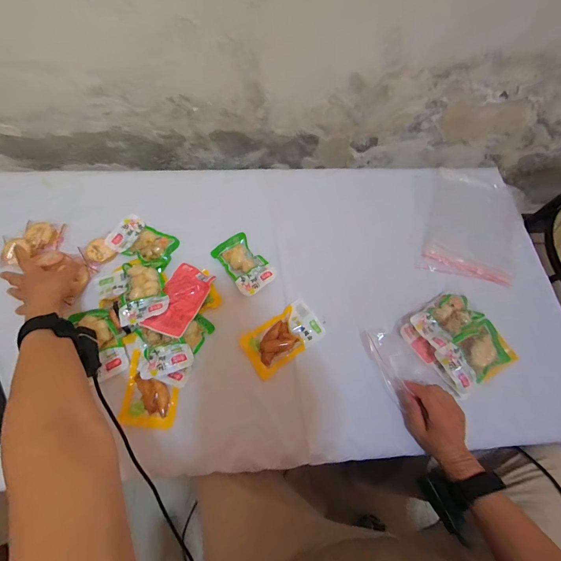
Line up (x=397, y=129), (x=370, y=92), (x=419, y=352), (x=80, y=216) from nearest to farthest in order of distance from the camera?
(x=419, y=352)
(x=80, y=216)
(x=370, y=92)
(x=397, y=129)

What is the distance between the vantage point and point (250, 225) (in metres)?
0.618

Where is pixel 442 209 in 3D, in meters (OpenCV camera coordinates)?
(0.346, -0.152, 0.651)

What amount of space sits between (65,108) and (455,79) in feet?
2.912

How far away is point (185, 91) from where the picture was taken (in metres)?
0.677

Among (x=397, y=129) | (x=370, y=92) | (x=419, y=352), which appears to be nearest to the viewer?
(x=419, y=352)

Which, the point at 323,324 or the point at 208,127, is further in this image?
the point at 208,127

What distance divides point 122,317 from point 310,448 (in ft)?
1.193

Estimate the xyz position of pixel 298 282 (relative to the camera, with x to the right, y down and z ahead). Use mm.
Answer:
(34, 4, 572)

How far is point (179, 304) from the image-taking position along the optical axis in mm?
509

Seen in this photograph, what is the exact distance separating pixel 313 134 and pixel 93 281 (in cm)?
62.8

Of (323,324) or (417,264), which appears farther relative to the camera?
(417,264)

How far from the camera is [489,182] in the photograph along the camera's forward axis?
69.6 centimetres

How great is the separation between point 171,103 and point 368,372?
714 millimetres

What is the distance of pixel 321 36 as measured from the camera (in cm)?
59.3

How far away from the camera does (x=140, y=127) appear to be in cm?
75.1

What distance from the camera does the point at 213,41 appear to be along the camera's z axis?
59.0 cm

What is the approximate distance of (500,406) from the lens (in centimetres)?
52.8

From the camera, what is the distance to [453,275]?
24.22 inches

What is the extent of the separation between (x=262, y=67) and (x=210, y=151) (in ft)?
0.882

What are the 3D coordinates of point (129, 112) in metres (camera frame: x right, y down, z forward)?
(-0.355, -0.395, 0.715)

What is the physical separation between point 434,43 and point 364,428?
75.0 cm

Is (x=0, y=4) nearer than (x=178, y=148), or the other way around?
(x=0, y=4)
